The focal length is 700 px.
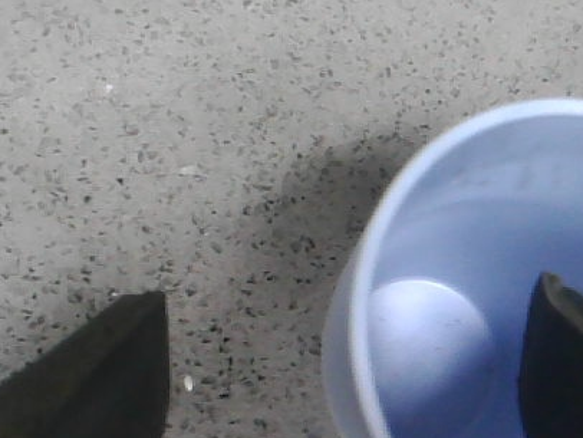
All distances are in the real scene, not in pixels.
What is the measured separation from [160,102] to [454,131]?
0.129 m

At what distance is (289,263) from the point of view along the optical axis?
0.214m

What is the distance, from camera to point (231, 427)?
0.660ft

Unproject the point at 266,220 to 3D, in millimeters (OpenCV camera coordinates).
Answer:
(-8, 0, 216)

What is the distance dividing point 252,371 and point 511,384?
0.076m

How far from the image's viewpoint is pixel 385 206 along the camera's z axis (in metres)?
0.111

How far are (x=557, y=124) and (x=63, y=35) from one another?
6.42 inches

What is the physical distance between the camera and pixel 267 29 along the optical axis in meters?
0.232

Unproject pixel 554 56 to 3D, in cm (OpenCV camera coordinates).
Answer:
(9.3, -5.7, 24.0)

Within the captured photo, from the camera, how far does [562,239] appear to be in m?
0.158

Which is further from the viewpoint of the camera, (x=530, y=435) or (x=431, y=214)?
(x=431, y=214)

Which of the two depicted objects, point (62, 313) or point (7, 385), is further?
point (62, 313)

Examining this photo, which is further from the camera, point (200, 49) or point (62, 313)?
point (200, 49)

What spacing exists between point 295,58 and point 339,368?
0.131 meters

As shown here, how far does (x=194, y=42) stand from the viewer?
0.750 feet

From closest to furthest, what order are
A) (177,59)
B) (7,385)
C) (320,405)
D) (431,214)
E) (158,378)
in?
(7,385), (158,378), (431,214), (320,405), (177,59)

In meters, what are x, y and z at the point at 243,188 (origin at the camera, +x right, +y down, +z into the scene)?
(-0.015, -0.009, 0.218)

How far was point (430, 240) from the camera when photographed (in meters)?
0.187

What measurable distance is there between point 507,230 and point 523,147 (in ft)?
0.145

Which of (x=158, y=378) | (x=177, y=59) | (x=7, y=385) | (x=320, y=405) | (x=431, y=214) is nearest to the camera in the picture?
(x=7, y=385)

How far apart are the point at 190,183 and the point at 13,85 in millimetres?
61

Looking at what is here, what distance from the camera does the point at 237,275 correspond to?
211 mm

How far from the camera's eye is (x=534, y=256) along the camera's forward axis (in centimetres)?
17.1
